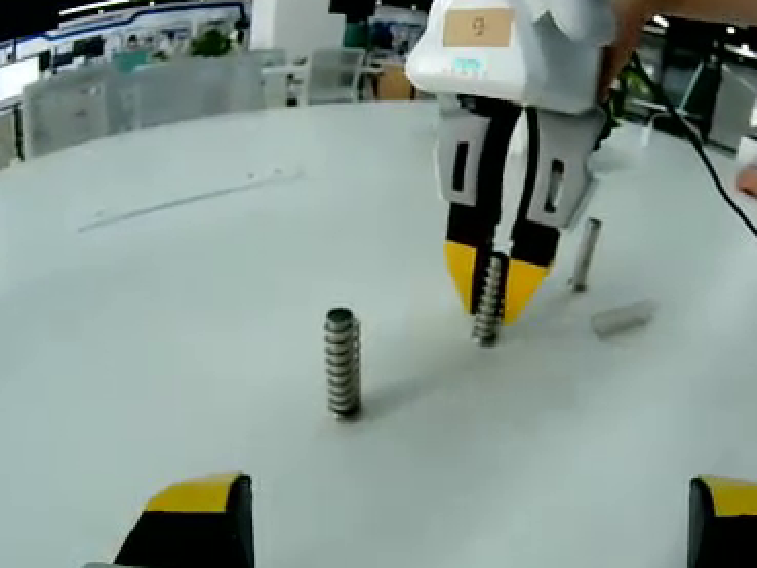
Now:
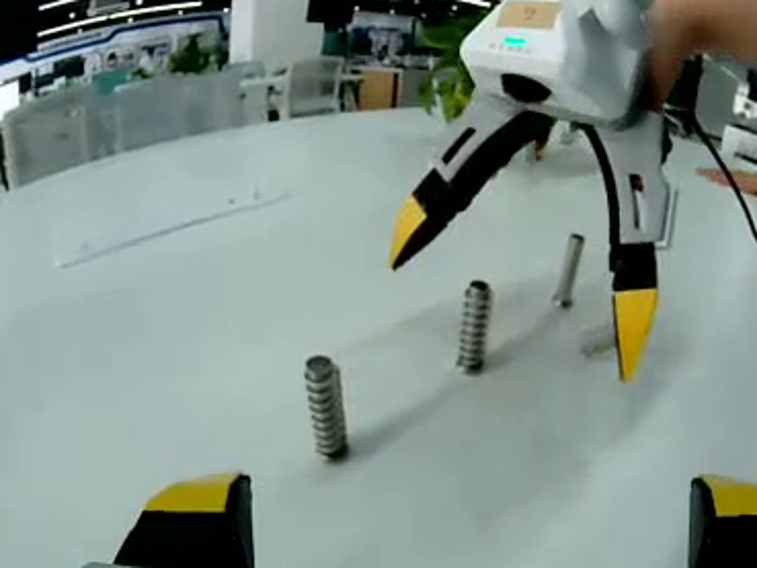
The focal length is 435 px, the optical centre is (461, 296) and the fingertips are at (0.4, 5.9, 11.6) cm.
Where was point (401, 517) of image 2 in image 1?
[410, 481]
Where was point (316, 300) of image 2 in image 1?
[333, 269]
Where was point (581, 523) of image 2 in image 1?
[588, 502]
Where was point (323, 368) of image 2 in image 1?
[343, 320]
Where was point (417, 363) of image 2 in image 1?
[431, 333]
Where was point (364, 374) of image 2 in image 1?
[378, 339]
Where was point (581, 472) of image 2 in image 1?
[589, 454]
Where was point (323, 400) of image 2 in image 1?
[340, 353]
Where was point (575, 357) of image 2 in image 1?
[587, 339]
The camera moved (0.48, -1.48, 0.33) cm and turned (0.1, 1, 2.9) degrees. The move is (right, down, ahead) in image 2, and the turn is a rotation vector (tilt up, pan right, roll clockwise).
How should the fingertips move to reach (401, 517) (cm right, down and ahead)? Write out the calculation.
Same point in image 1: (410, 481)
Lens distortion: too large to triangulate
Estimated depth ≈ 17.2 cm
Right of the camera ≈ -2.7 cm
Down from the camera ≈ 9.7 cm
Offset = (right, down, depth) - fingertips = (-2.7, 9.7, 17.2) - (0.4, 5.9, 11.6) = (-3.1, 3.8, 5.6) cm
If I closed now, would that point be between the fingertips? no
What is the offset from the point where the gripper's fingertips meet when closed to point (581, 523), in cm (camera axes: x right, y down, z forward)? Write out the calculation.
Same point in image 1: (588, 502)
Lens distortion: too large to triangulate
Estimated depth ≈ 17.5 cm
Right of the camera ≈ 5.5 cm
Down from the camera ≈ 10.5 cm
Offset = (right, down, depth) - fingertips = (5.5, 10.5, 17.5) - (0.4, 5.9, 11.6) = (5.1, 4.6, 5.9) cm
If I closed now, would that point be between the fingertips? no
